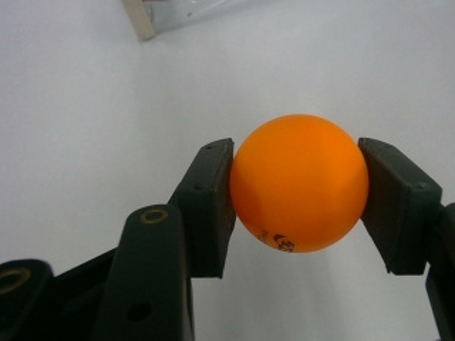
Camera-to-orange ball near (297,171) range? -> 88 millimeters
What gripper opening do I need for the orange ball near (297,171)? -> 41 millimeters
